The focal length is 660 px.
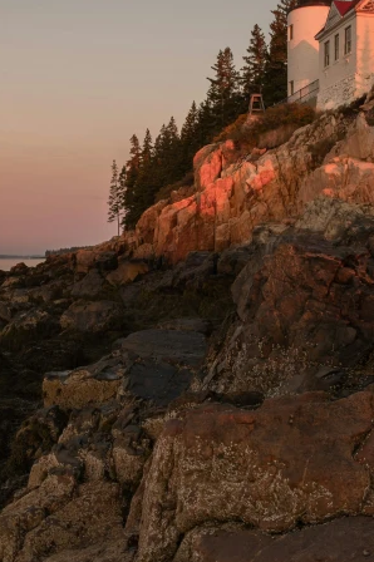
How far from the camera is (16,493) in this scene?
12.1 meters

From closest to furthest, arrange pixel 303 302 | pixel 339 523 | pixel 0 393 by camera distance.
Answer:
pixel 339 523 < pixel 303 302 < pixel 0 393

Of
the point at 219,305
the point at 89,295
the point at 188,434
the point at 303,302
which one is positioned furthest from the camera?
the point at 89,295

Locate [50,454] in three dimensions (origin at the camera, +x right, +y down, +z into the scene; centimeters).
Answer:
(-243, 309, 1201)

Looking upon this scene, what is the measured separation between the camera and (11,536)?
32.8ft

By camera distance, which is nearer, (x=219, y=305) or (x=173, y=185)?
(x=219, y=305)

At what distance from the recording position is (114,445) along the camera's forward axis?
11.4 m

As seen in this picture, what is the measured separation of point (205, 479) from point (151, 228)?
38.0 metres

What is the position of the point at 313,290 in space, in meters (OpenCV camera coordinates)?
(2.63, 0.19, 13.92)

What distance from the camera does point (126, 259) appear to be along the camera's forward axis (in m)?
45.6

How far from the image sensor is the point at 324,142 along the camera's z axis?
3656 cm

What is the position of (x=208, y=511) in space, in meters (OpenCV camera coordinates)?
(0.25, 2.64, 7.81)

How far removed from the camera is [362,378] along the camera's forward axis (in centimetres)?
1166

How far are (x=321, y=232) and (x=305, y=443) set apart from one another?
20.0m

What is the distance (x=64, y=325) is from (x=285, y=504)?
20.3 meters

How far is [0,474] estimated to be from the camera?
14.5 meters

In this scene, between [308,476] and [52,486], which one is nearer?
[308,476]

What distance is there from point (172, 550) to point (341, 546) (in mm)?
2372

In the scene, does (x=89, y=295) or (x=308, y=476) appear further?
(x=89, y=295)

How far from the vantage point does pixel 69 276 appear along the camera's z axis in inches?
1771

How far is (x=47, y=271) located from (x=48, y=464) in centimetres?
3739

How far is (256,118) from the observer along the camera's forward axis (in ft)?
154

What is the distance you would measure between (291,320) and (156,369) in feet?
15.3
